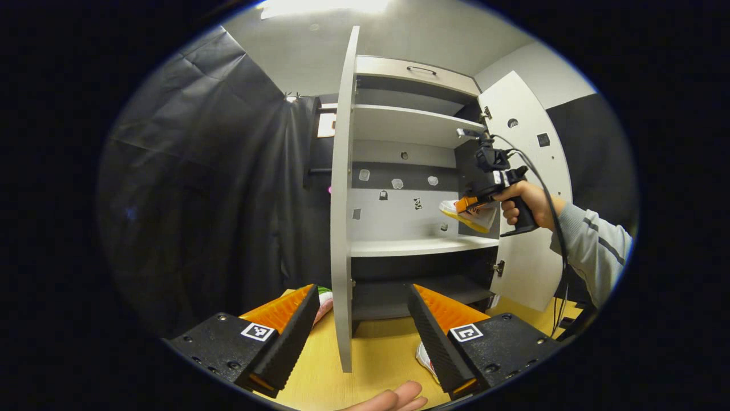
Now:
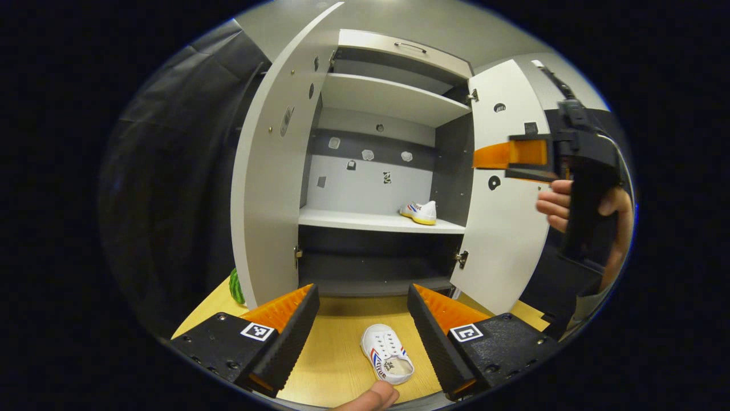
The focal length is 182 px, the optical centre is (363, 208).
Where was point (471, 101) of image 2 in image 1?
[485, 119]
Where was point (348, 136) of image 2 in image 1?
[377, 167]
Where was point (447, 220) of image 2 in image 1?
[480, 236]
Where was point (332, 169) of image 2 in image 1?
[366, 201]
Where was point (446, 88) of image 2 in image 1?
[457, 108]
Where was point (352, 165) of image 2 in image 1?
[384, 195]
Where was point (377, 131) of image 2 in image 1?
[402, 158]
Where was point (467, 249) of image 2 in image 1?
[503, 258]
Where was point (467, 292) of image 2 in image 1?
[506, 298]
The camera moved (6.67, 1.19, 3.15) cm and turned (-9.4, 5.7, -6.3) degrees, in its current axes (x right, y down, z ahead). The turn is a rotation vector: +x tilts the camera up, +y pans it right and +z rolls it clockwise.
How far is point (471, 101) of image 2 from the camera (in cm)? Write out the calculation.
In image 1: (485, 119)
Lens distortion: too large to triangulate
Depth by eye ≈ 41.2 cm
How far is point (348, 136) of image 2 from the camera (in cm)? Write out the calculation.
In image 1: (377, 167)
Lens distortion: too large to triangulate
Depth by eye ≈ 62.7 cm
